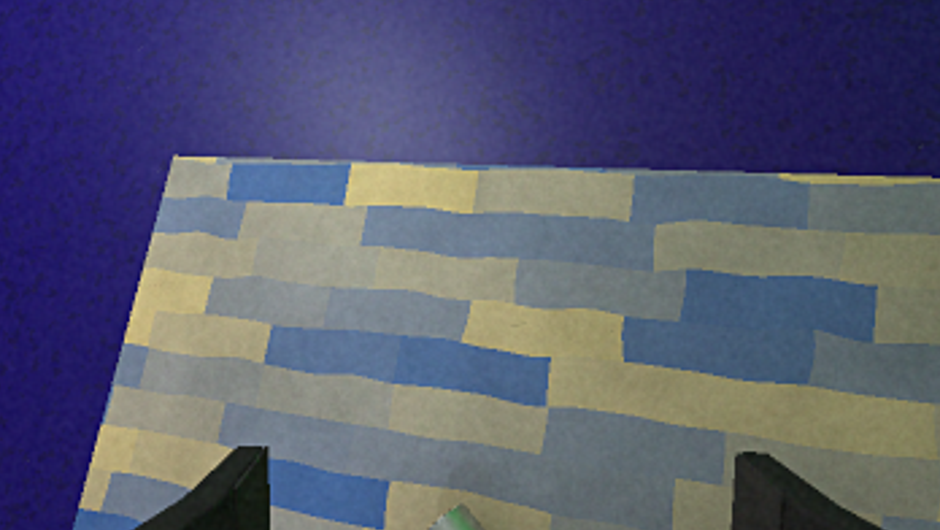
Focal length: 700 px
Of the surface at (501, 333) and the surface at (703, 63), the fingertips are closer to the surface at (501, 333).
In the gripper frame, the vertical correction needed to align with the surface at (355, 336) is 4 mm up.
The lateral correction needed for the surface at (355, 336) is to the left.
Ignoring sideways offset, the surface at (355, 336) is ahead of the fingertips along the gripper's pointing direction by 155 mm.
